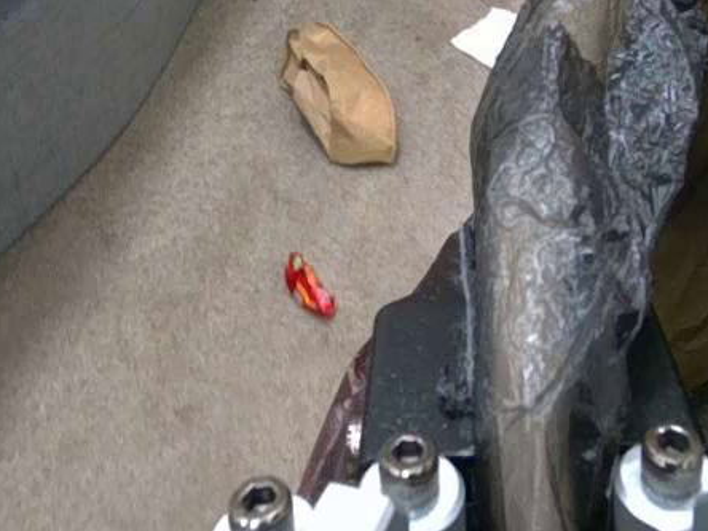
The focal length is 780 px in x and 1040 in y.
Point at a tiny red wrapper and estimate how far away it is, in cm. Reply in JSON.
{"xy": [310, 283], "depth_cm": 75.1}
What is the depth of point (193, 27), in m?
1.01
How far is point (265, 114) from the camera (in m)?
0.92
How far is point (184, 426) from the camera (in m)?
0.66
